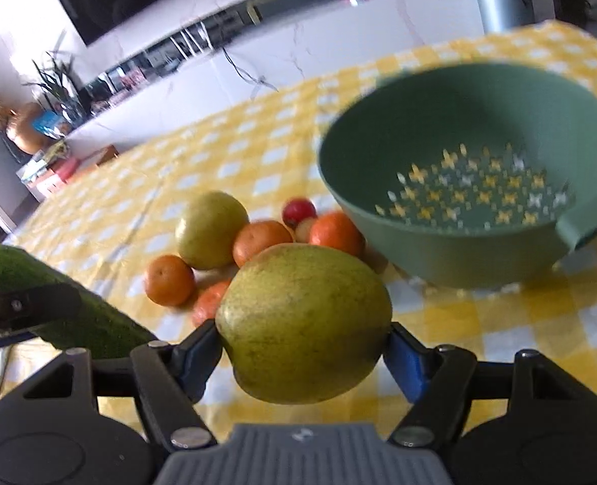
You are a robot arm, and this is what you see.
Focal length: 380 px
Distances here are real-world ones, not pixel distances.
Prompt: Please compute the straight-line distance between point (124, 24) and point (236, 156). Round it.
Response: The distance is about 189 centimetres.

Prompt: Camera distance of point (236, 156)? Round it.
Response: Point (236, 156) sits about 48 centimetres away.

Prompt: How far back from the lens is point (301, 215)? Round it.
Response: Close to 31 centimetres.

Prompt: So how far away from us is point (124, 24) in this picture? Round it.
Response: 171 centimetres or so.

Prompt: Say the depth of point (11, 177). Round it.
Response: Depth: 228 centimetres.

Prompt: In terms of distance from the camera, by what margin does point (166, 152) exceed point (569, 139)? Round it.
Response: It's 38 centimetres deeper.

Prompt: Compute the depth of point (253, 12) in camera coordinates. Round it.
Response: That's 170 centimetres.

